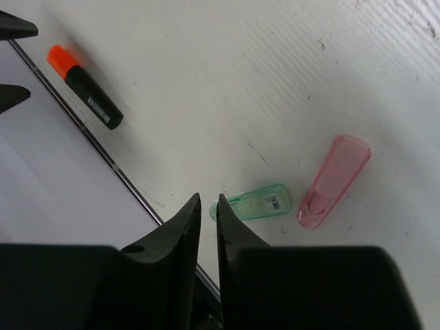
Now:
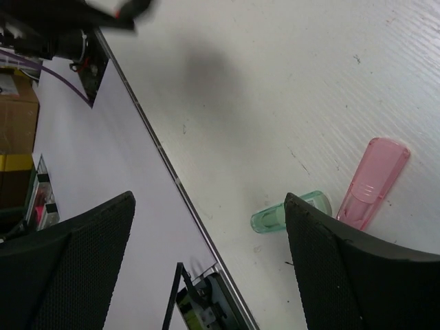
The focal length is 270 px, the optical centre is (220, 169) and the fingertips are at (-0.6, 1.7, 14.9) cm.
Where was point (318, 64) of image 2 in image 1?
[276, 45]
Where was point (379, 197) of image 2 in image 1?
[340, 195]
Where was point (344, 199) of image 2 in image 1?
[306, 195]
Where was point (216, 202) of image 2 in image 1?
[168, 191]
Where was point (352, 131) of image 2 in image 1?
[314, 125]
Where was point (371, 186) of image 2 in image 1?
[334, 185]
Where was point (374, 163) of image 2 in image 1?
[338, 164]
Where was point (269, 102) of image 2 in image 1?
[218, 85]
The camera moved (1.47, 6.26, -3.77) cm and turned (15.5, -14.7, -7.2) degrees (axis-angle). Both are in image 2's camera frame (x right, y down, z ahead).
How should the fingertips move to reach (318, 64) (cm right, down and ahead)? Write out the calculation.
In image 1: (276, 45)
Lens distortion: small
With the camera's turn undone = (276, 45) rotated by (-15.5, 14.7, 7.2) degrees = (358, 130)
Parallax in y = 130 − 64 = 66 px
Pixels from centre = 130 − 169 = -39 px
Depth = (focal length × move down − pixels from centre × move ahead) ÷ parallax = (270 × 6.26 − (-39) × (-3.77)) ÷ 66 = (1690.2 − 147.03) ÷ 66 = 1543.17 ÷ 66 = 23.4 cm
Right of the camera = (x − centre x) × depth ÷ focal length = (318 − 220) × 23.4 ÷ 270 = 8.5 cm
Down from the camera = (y − centre y) × depth ÷ focal length = (64 − 169) × 23.4 ÷ 270 = -9.1 cm
From the fingertips = (right, down, depth) − fingertips = (8.5, -9.1, 23.4) − (-0.6, 1.7, 14.9) = (9.1, -10.8, 8.5) cm
Between the fingers? no
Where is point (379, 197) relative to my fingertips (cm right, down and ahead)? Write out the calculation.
In image 1: (340, 195)
Lens distortion: small
With the camera's turn undone = (340, 195) rotated by (-15.5, 14.7, 7.2) degrees = (441, 310)
Parallax in y = 310 − 197 = 113 px
Pixels from centre = 310 − 169 = 141 px
Depth = (focal length × move down − pixels from centre × move ahead) ÷ parallax = (270 × 6.26 − 141 × (-3.77)) ÷ 113 = (1690.2 − (-531.57)) ÷ 113 = 2221.77 ÷ 113 = 19.7 cm
Right of the camera ≈ 11.8 cm
Down from the camera ≈ 2.1 cm
From the fingertips = (right, down, depth) − fingertips = (11.8, 2.1, 19.7) − (-0.6, 1.7, 14.9) = (12.4, 0.4, 4.8) cm
Between the fingers? no
